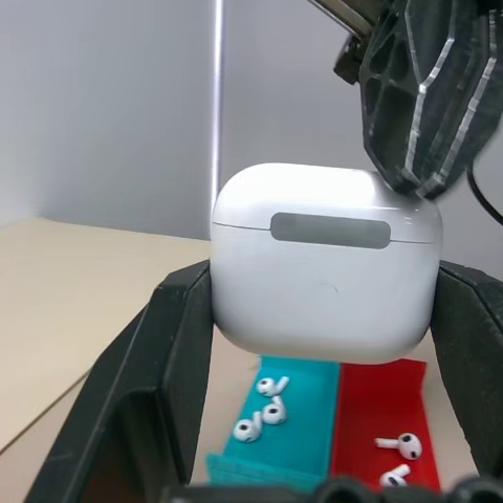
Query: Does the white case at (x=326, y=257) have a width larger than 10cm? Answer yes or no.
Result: no
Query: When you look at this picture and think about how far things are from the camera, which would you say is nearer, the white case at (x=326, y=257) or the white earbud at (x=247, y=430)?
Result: the white case
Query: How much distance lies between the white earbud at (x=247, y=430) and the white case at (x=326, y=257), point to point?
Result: 26.3cm
